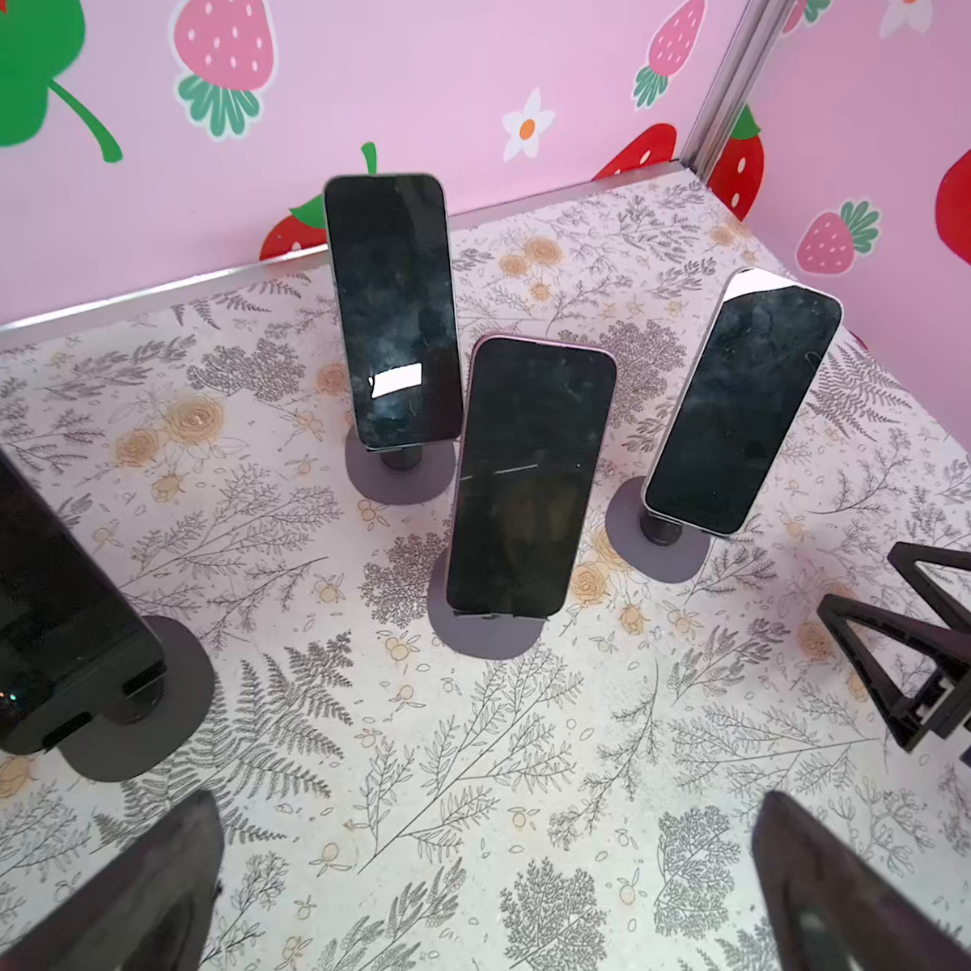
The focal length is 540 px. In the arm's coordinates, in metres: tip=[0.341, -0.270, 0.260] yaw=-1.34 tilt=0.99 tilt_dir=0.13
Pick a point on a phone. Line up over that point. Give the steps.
Phone: at (543, 386)
Spot straight below the gripper: (419, 838)
Gap right in the picture ~ 0.042 m
Gap up in the picture ~ 0.174 m
Picture right, in the arm's axes = (cos(yaw), sin(yaw)) = (cos(-1.34), sin(-1.34)) = (0.229, -0.973)
Picture up, in the arm's axes = (-sin(yaw), cos(yaw)) = (0.973, 0.229)
Move = gap right * picture right + gap up * picture up = 0.042 * (0.229, -0.973) + 0.174 * (0.973, 0.229) = (0.179, -0.001) m
Target = tip + move = (0.341, -0.270) + (0.179, -0.001) = (0.520, -0.271) m
Length of the move = sqrt(0.179**2 + (-0.001)**2) = 0.179 m
Lined up before moving (within 0.02 m)? 0.179 >= 0.02, so no
